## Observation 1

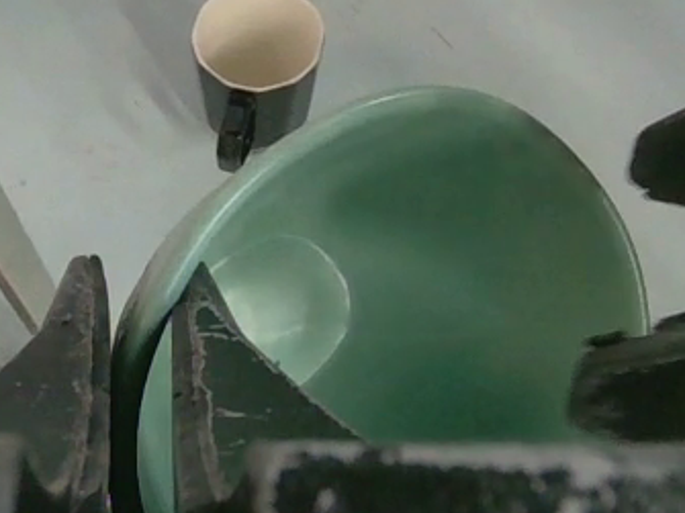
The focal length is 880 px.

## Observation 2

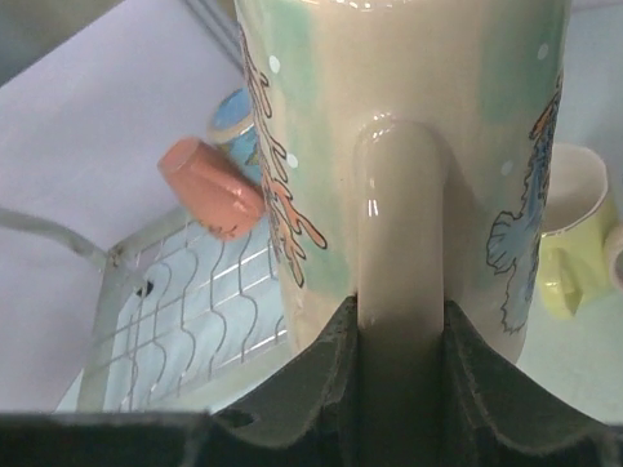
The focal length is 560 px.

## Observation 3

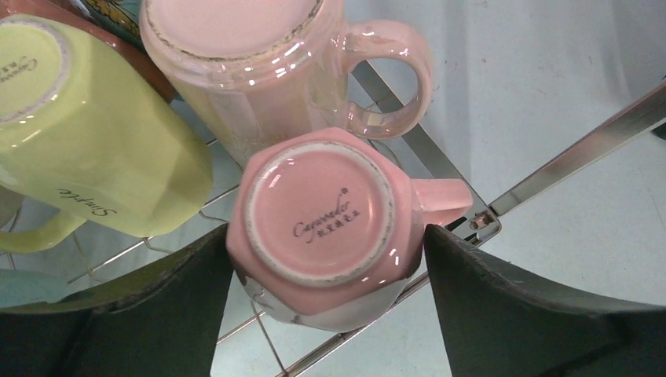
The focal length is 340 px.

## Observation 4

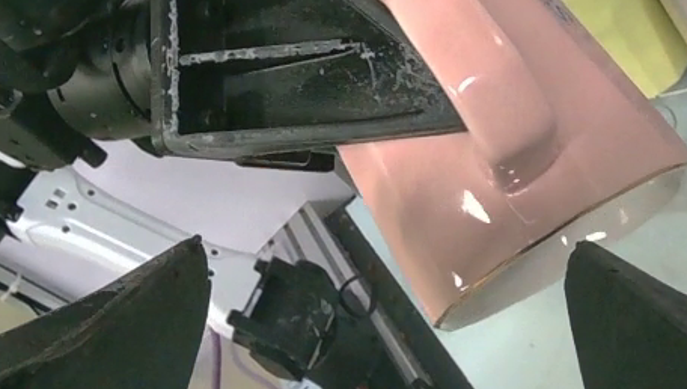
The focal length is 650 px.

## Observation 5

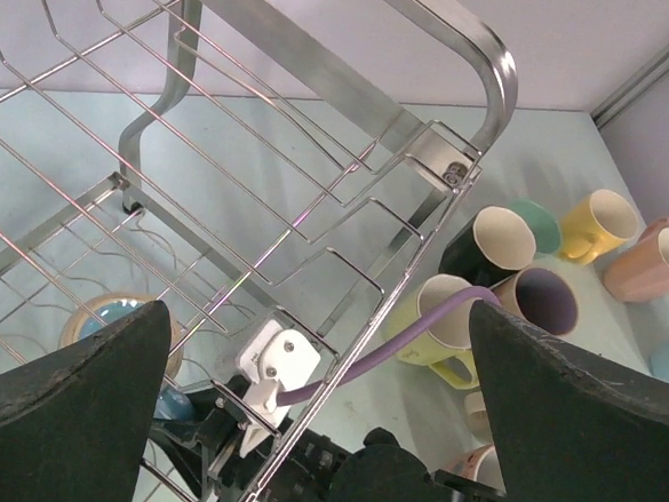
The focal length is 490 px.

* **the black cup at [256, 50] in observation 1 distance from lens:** 56.9 centimeters
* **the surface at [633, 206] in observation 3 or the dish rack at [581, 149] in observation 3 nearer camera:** the dish rack at [581, 149] in observation 3
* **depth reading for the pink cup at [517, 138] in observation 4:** 12.4 centimeters
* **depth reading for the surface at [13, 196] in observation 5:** 53.7 centimeters
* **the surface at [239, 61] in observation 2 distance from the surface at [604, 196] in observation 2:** 78.4 centimeters
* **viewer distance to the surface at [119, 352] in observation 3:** 6.5 centimeters
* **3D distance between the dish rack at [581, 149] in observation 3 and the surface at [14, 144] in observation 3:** 20.7 centimeters
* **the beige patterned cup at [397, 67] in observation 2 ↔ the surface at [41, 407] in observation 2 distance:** 83.6 centimeters
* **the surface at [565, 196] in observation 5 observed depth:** 80.7 centimeters
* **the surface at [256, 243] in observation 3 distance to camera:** 10.6 centimeters
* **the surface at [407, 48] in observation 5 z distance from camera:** 68.2 centimeters
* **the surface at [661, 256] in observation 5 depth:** 64.5 centimeters
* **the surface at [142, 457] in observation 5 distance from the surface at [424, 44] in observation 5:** 68.0 centimeters
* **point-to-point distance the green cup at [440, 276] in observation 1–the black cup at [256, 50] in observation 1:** 42.4 centimeters
